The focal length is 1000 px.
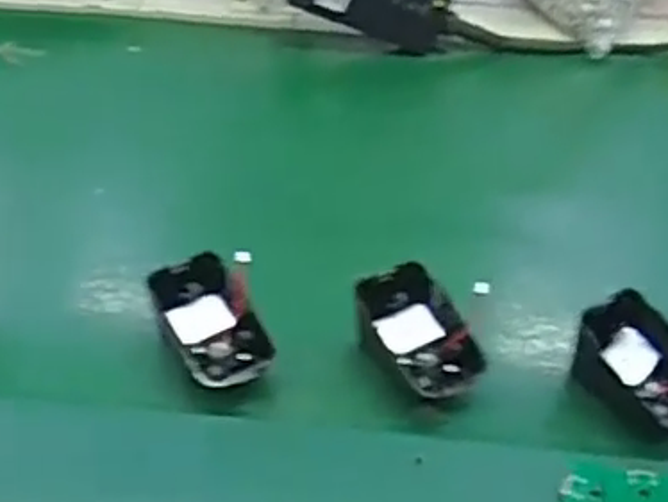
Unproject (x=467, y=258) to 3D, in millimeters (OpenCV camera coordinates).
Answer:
(120, 7, 906)

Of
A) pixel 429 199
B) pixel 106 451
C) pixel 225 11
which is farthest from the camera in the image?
pixel 429 199

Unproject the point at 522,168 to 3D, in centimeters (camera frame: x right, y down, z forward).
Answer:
(16.6, -7.2, 88.5)

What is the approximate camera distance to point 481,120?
853 mm

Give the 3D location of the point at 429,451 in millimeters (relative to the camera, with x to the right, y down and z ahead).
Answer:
(43, 91, 454)

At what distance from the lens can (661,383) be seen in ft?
1.579

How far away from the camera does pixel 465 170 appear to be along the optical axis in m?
0.870

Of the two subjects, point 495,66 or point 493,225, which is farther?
point 493,225

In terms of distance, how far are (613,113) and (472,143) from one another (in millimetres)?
128

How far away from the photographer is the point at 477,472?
0.443m

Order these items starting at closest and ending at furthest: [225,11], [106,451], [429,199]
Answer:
[106,451]
[225,11]
[429,199]

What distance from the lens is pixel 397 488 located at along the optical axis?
1.448 feet

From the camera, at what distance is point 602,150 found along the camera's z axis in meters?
0.896

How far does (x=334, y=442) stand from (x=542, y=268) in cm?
53.2

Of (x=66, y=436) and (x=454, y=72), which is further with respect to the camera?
(x=454, y=72)

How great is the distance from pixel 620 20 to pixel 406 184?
8.37 inches

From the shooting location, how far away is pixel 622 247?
0.939 m

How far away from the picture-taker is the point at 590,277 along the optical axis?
3.132 ft

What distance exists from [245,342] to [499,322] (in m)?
0.510

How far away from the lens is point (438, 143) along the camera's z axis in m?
0.849

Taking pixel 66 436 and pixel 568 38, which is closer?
pixel 66 436

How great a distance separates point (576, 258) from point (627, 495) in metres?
0.536

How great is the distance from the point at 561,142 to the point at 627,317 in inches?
16.30
